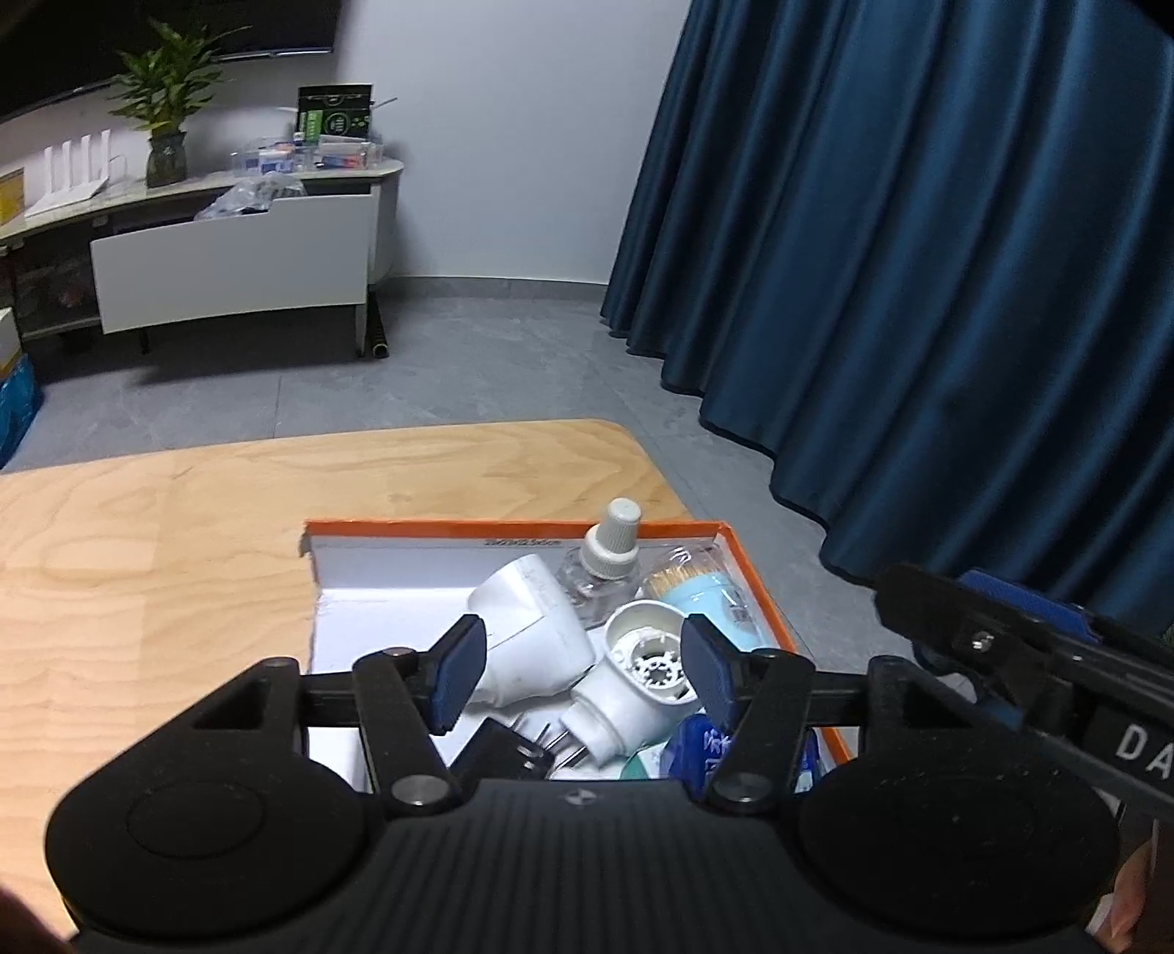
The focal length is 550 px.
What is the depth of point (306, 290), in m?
0.918
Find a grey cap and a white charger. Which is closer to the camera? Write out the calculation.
Grey cap: pixel (606, 551), depth ~ 25.5 cm
White charger: pixel (533, 643), depth ~ 21.8 cm
Comparison: 21.8 < 25.5
Closer to the camera: white charger
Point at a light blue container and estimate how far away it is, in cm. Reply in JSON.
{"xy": [709, 595], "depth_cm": 26.0}
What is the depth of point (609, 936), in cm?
3.8
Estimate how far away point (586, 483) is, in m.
0.388
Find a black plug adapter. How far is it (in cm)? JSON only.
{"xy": [500, 756], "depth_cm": 20.1}
